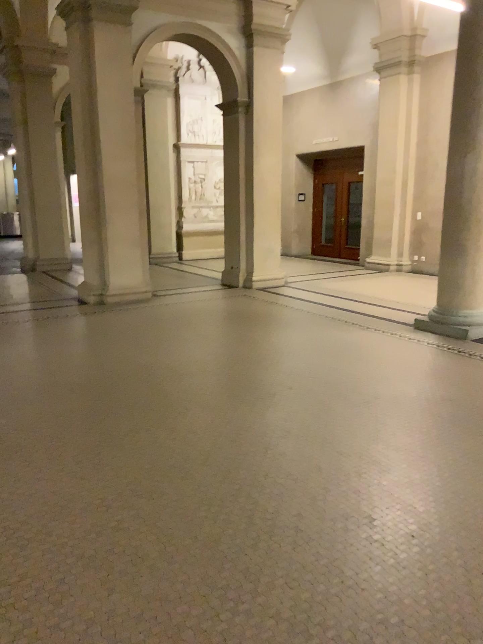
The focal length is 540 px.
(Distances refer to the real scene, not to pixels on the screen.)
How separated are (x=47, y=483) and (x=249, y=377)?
2038 mm

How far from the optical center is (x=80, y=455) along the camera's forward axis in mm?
3203

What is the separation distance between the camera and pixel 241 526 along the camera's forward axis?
2510 mm

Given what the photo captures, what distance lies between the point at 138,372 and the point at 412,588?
10.1 feet

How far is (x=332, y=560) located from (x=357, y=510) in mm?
415

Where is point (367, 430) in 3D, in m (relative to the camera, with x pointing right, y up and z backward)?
(0.84, -0.76, -3.54)

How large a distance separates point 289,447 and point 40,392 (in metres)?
2.12

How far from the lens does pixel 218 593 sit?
2088mm

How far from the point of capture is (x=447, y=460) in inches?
123

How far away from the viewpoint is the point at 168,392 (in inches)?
166

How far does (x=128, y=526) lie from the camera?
2.51m

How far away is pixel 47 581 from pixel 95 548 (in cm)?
25

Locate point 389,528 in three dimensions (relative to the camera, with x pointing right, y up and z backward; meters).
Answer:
(0.69, -0.99, -2.48)

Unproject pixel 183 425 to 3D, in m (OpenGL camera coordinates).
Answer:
(-0.38, -0.74, -3.61)

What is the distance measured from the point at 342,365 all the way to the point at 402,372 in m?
0.53

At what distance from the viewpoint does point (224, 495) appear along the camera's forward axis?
9.06 feet

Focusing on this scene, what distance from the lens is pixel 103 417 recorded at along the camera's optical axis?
3748 millimetres

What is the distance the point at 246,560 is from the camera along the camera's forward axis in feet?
7.45
